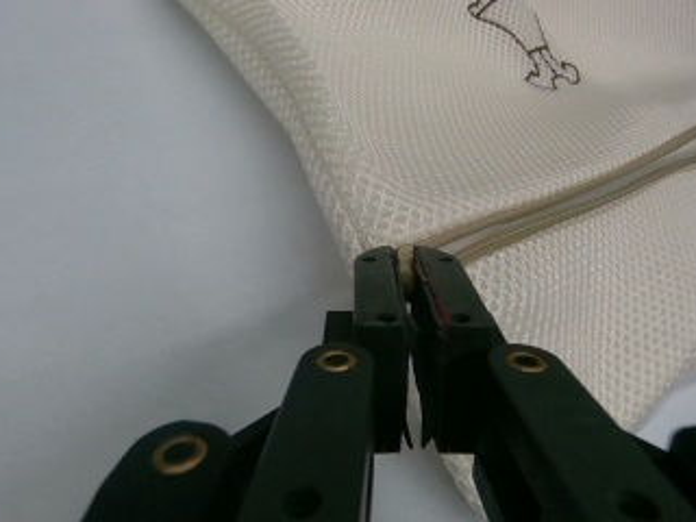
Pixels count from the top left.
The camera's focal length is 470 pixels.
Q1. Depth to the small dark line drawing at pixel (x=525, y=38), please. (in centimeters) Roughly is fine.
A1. 26 centimeters

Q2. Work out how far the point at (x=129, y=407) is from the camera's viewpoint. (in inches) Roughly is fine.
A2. 5 inches

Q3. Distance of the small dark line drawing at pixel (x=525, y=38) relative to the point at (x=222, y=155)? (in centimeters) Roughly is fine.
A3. 19 centimeters

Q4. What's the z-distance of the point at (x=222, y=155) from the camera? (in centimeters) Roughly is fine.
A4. 18 centimeters

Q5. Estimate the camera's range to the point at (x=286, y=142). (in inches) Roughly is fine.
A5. 8 inches

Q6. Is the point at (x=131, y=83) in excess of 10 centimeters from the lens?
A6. Yes

